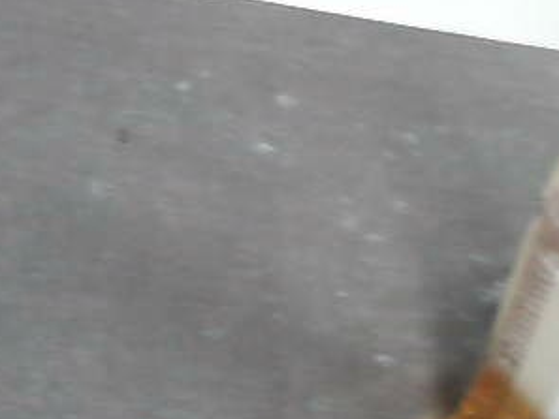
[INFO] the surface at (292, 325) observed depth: 0.34 m.
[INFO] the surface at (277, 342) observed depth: 0.33 m.
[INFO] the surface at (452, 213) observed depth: 0.45 m.
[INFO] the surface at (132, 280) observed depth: 0.35 m.
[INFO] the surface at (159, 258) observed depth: 0.37 m.
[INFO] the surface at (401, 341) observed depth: 0.35 m.
